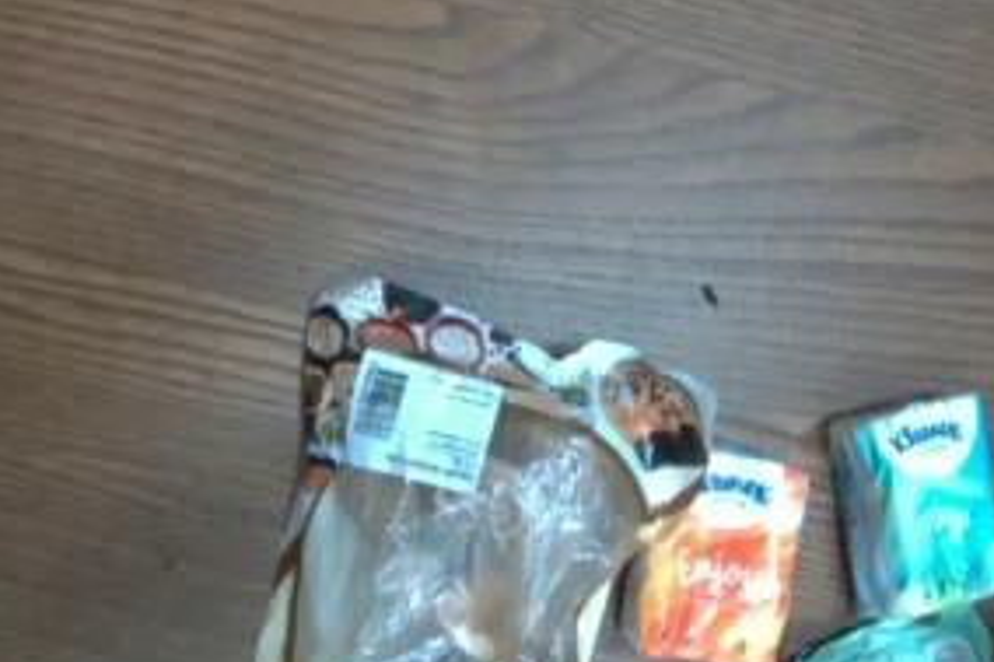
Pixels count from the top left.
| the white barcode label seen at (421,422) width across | 1.8 in. |
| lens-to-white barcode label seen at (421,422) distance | 14.9 in. |
